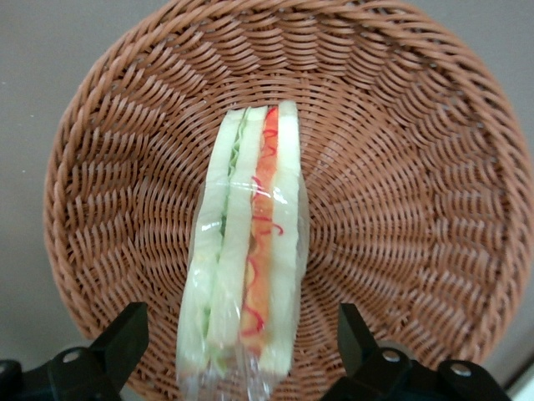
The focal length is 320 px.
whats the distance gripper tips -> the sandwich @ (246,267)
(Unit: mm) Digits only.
33
